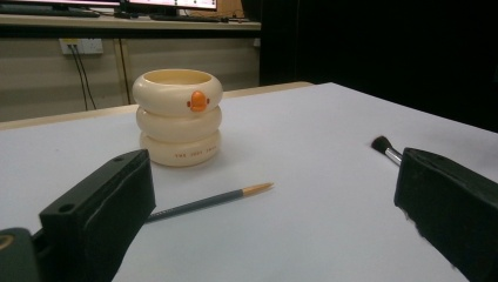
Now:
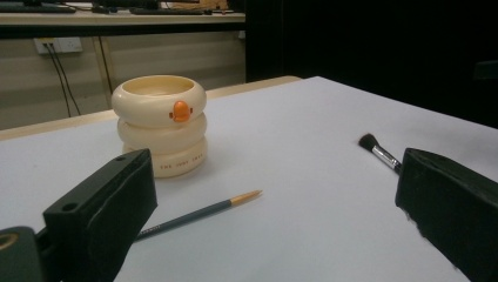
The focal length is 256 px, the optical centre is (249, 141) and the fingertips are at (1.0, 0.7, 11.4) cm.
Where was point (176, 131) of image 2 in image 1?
[193, 120]
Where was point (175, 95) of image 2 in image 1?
[193, 86]
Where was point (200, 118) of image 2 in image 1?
[215, 110]
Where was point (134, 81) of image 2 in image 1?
[154, 73]
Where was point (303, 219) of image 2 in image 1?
[313, 211]
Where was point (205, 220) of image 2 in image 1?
[216, 207]
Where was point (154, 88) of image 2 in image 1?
[173, 80]
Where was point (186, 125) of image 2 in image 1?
[202, 115]
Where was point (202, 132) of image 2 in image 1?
[217, 125]
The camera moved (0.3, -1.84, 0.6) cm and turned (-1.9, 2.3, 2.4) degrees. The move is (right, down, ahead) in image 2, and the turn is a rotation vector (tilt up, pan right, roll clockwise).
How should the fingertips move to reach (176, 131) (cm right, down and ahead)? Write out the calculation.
Match in image 1: (193, 120)
Lens distortion: small
With the camera's turn undone = (193, 120) rotated by (1.9, -2.3, -2.4) degrees = (181, 114)
Disparity in y = 114 - 131 = -17 px
Pixels from centre = 114 - 141 = -27 px
Depth = (focal length * move down - pixels from centre * move ahead) / disparity = (256 * (-1.84) - (-27) * 0.6) / (-17) = (-471.04 - (-16.2)) / (-17) = -454.84 / (-17) = 26.8 cm
Right of the camera = (x - centre x) * depth / focal length = (176 - 249) * 26.8 / 256 = -7.6 cm
Down from the camera = (y - centre y) * depth / focal length = (131 - 141) * 26.8 / 256 = -1.0 cm
Offset = (right, down, depth) - fingertips = (-7.6, -1.0, 26.8) - (1.0, 0.7, 11.4) = (-8.6, -1.7, 15.4) cm
Between the fingers? no
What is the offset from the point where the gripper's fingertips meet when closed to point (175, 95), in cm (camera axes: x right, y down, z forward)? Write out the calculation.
Match in image 1: (193, 86)
Lens distortion: small
With the camera's turn undone = (193, 86) rotated by (1.9, -2.3, -2.4) degrees = (179, 79)
Disparity in y = 79 - 95 = -16 px
Pixels from centre = 79 - 141 = -62 px
Depth = (focal length * move down - pixels from centre * move ahead) / disparity = (256 * (-1.84) - (-62) * 0.6) / (-16) = (-471.04 - (-37.2)) / (-16) = -433.84 / (-16) = 27.1 cm
Right of the camera = (x - centre x) * depth / focal length = (175 - 249) * 27.1 / 256 = -7.8 cm
Down from the camera = (y - centre y) * depth / focal length = (95 - 141) * 27.1 / 256 = -4.9 cm
Offset = (right, down, depth) - fingertips = (-7.8, -4.9, 27.1) - (1.0, 0.7, 11.4) = (-8.8, -5.6, 15.7) cm
Between the fingers? no
